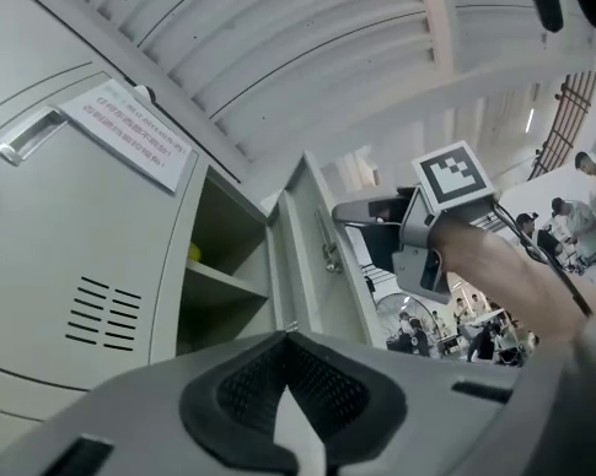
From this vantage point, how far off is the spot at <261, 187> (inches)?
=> 57.9 in
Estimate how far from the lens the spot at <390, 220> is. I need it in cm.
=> 20.3 cm
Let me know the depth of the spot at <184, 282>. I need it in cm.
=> 33.7 cm
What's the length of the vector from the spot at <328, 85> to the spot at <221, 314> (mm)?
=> 1557 mm
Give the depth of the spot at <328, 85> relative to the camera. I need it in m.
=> 1.132 m
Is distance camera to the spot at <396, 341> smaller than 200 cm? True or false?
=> true
